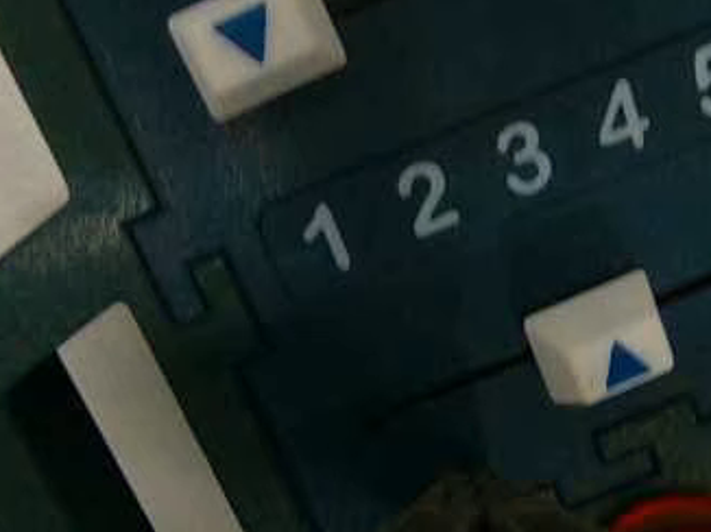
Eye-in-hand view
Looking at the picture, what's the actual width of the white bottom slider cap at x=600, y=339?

1.9 centimetres

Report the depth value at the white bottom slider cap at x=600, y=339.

13.3 centimetres

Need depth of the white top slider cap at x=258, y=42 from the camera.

11.1 centimetres

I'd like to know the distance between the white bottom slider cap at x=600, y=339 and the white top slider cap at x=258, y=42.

6.1 centimetres

